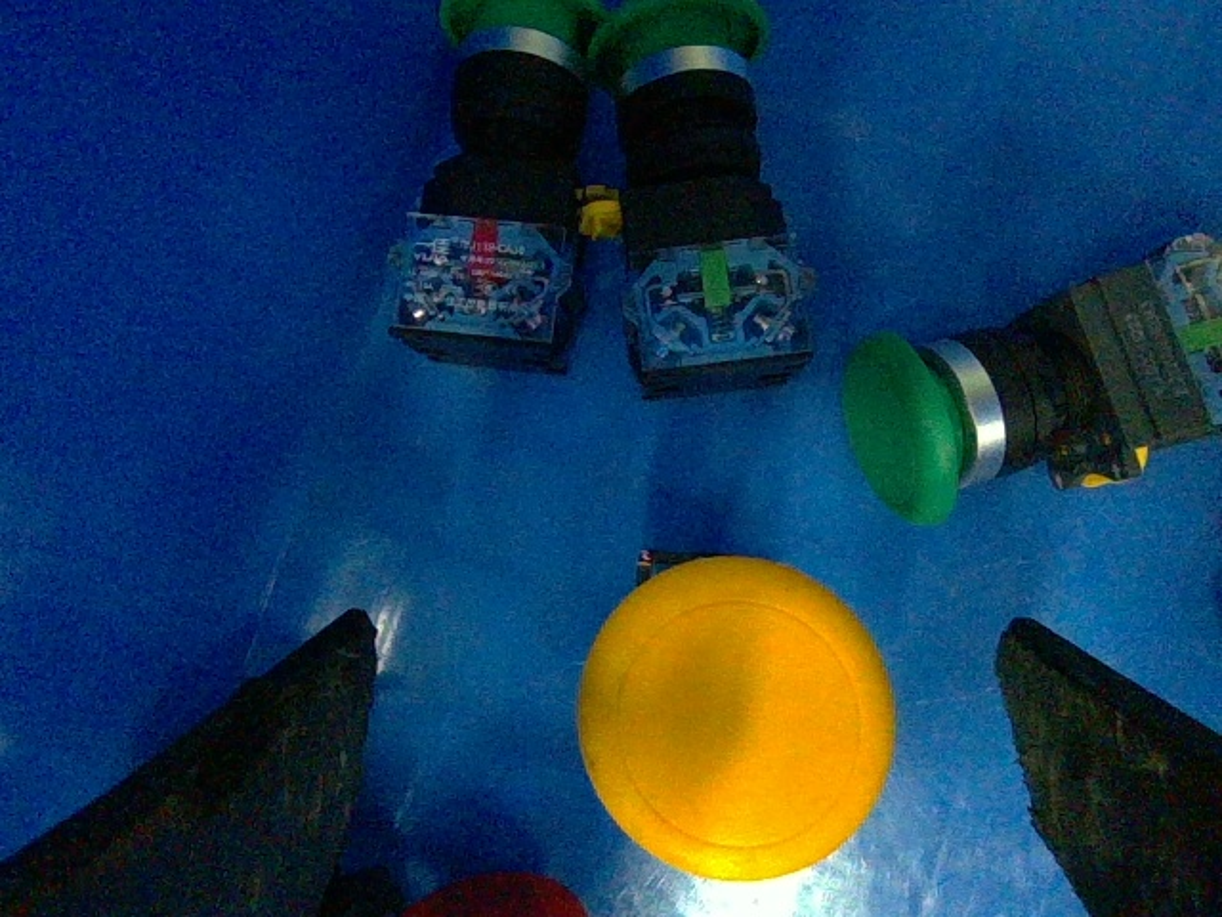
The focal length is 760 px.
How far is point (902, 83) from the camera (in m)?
0.181
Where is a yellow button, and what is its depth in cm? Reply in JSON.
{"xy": [737, 715], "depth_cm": 8.8}
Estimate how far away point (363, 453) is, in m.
0.171
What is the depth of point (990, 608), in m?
0.160
